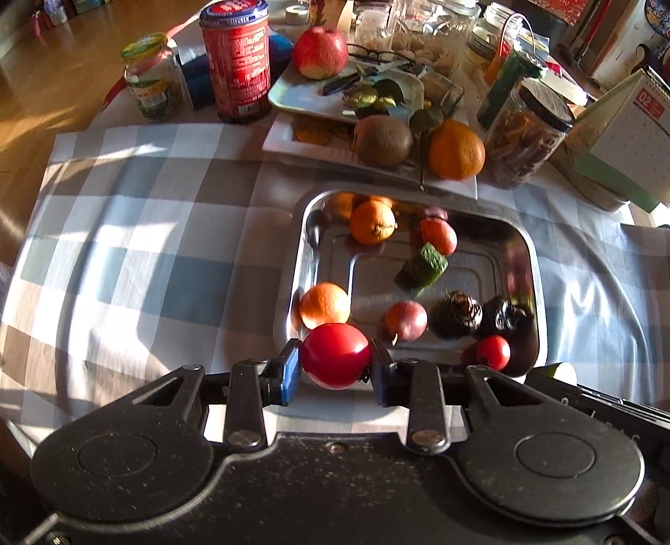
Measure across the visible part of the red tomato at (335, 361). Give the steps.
Real size: about 3.1 cm
Edge pixels: (335, 323), (335, 390)
Apparent size = 390 - 323 = 67 px
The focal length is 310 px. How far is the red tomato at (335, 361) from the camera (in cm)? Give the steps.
Depth = focal length * real size / apparent size = 310 * 3.1 / 67 = 14.3 cm
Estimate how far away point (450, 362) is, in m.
0.272
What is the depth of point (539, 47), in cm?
47.7
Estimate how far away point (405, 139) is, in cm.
28.5
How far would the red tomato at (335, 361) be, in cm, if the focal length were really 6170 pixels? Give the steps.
Depth = focal length * real size / apparent size = 6170 * 3.1 / 67 = 285.5 cm
